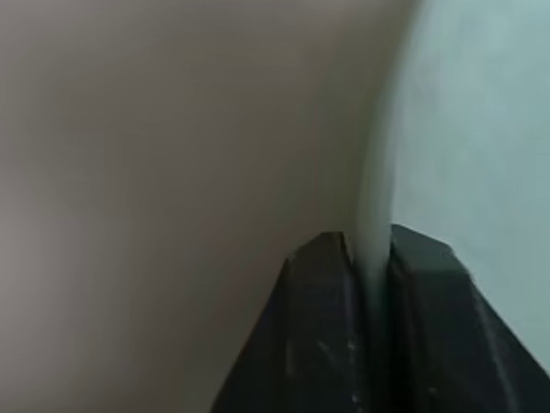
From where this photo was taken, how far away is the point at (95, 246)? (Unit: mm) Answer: 101 mm
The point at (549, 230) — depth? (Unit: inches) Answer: 4.9 in
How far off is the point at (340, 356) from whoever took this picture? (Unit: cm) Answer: 6.8 cm
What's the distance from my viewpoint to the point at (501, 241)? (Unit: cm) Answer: 11.9 cm
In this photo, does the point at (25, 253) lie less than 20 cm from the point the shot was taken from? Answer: Yes
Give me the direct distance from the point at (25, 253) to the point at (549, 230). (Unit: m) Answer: 0.088 m
